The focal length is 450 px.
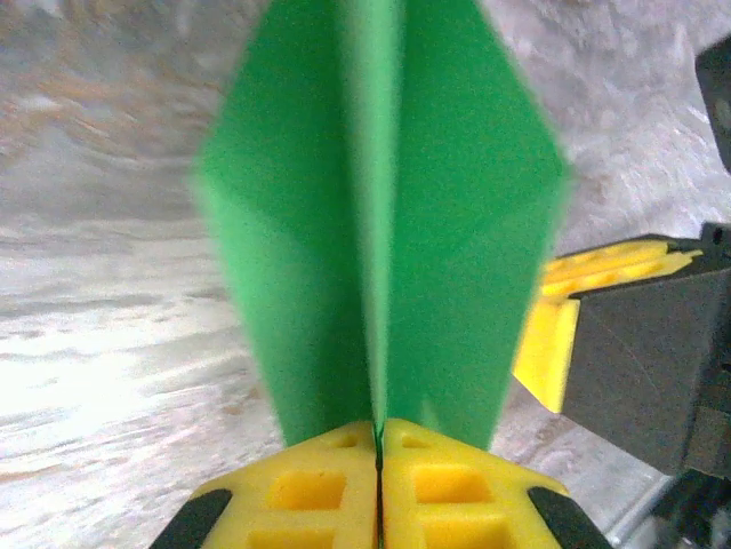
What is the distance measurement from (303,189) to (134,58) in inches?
2.61

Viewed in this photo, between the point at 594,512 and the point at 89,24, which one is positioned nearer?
the point at 89,24

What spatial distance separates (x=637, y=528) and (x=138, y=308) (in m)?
0.312

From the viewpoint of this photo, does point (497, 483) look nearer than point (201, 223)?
Yes

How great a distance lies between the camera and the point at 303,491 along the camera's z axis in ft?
0.233

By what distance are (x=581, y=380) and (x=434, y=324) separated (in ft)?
0.217

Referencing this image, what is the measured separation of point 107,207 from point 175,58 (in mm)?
41

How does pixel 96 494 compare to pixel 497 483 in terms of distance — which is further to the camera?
pixel 96 494

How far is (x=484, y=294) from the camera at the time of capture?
0.263 ft

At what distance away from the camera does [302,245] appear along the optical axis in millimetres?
80

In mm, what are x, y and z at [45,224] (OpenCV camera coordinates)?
(-76, -12, 103)

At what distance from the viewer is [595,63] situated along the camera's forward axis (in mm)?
199

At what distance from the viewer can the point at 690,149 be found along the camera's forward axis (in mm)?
251

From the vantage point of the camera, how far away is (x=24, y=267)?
0.102 meters

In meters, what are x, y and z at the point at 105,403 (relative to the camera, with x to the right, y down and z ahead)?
(-0.068, 0.033, 0.114)

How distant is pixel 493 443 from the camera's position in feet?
0.635

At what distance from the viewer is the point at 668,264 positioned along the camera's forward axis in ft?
0.418
